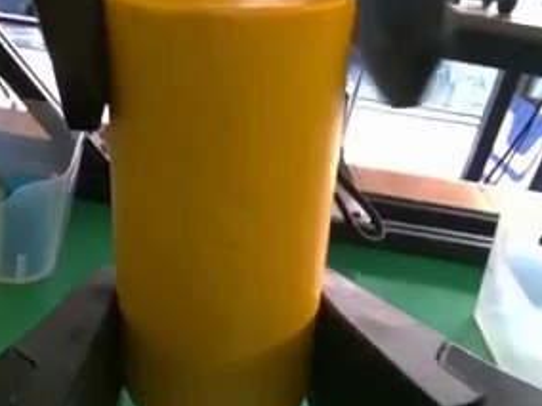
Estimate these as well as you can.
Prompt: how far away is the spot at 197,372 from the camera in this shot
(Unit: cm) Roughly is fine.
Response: 8 centimetres

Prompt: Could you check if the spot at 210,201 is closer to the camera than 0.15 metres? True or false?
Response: true

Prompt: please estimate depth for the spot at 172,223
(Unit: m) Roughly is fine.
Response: 0.07 metres

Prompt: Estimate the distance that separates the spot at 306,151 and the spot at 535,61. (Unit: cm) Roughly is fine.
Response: 89 centimetres

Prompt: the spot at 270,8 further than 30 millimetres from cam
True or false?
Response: true

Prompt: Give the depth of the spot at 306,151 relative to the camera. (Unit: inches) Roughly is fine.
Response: 3 inches

